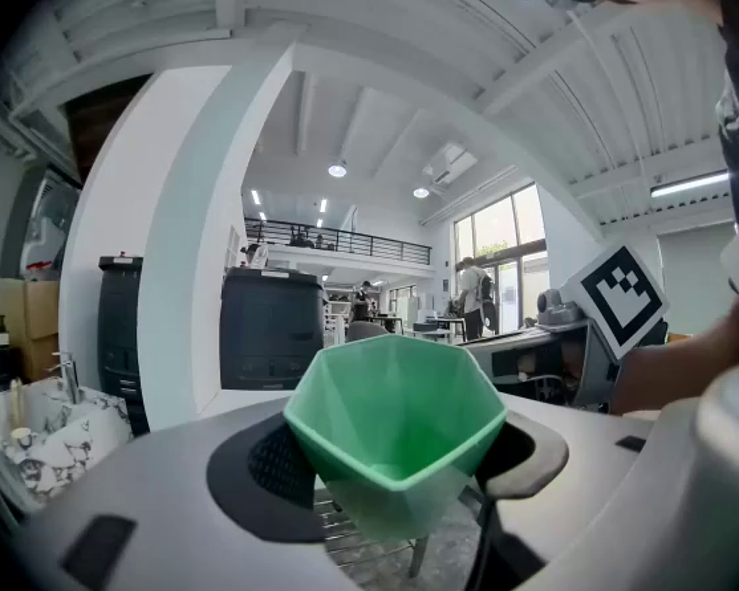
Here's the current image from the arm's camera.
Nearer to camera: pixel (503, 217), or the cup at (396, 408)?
The cup at (396, 408).
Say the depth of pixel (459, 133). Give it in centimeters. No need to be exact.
About 385 cm.
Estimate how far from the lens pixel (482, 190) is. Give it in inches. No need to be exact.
About 189 in.
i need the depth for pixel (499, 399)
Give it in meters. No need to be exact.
About 0.07 m.
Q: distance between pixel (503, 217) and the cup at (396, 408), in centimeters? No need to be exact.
About 645 cm.
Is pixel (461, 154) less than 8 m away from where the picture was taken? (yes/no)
Yes.
